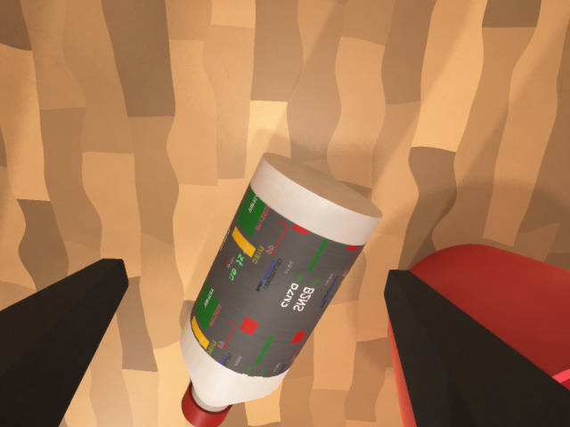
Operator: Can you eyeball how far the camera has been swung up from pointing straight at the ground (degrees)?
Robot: 19
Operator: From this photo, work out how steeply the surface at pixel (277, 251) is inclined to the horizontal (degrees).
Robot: 18
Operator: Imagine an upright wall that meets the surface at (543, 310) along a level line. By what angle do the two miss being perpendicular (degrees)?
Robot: 83
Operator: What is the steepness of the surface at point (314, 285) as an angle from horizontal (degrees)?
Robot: 22
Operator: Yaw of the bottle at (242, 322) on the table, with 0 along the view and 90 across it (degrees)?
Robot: 27
